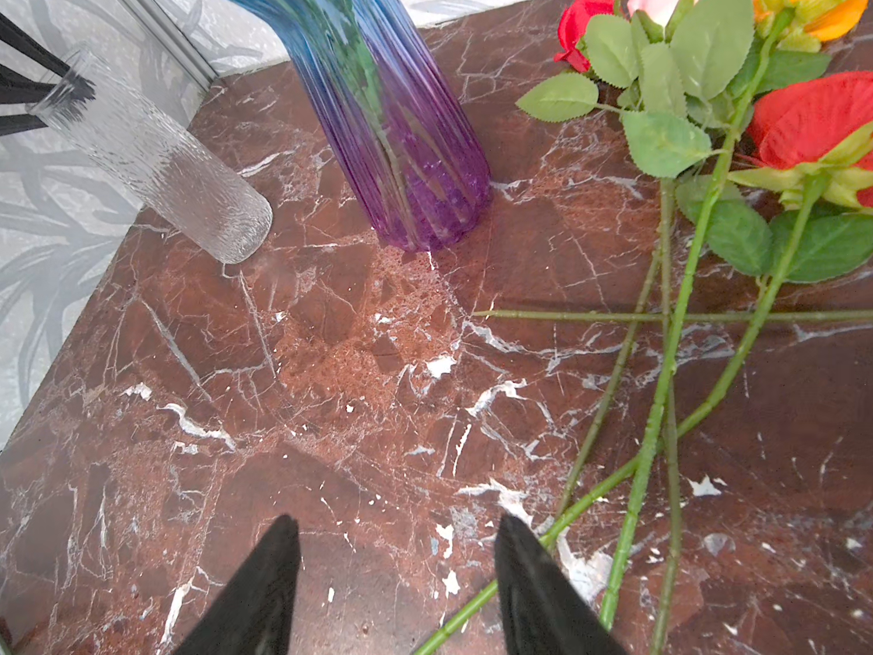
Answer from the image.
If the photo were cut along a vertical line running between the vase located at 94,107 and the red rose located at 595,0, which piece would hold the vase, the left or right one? left
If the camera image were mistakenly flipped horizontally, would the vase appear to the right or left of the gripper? right
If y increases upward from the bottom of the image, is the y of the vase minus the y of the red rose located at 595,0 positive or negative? negative
